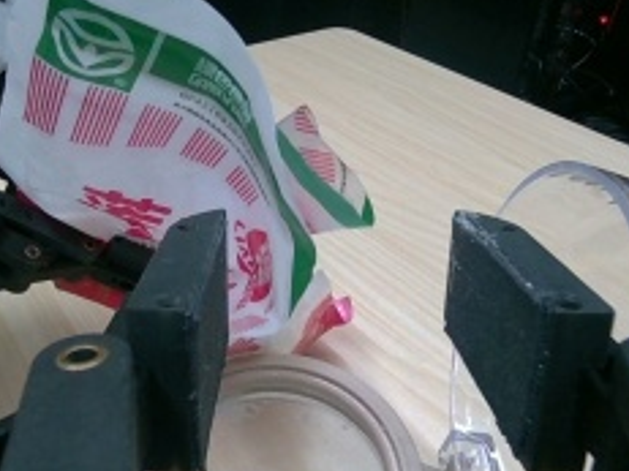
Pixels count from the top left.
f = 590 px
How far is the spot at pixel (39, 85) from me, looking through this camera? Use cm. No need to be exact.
14 cm.
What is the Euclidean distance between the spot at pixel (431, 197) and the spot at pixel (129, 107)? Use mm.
319 mm.
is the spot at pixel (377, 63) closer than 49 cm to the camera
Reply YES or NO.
NO.
